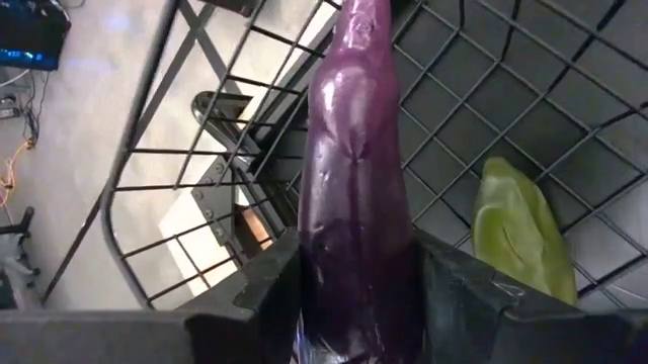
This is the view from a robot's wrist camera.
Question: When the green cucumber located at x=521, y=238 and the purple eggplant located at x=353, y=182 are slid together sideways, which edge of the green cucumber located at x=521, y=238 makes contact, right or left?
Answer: Left

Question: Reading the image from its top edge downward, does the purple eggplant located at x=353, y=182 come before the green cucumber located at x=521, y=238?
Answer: Yes

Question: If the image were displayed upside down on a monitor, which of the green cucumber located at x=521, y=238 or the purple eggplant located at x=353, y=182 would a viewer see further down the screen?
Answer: The purple eggplant

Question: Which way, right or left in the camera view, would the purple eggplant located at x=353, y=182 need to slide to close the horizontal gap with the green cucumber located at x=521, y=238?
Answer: Right

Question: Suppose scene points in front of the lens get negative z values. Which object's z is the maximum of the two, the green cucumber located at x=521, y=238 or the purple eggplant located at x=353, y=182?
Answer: The purple eggplant

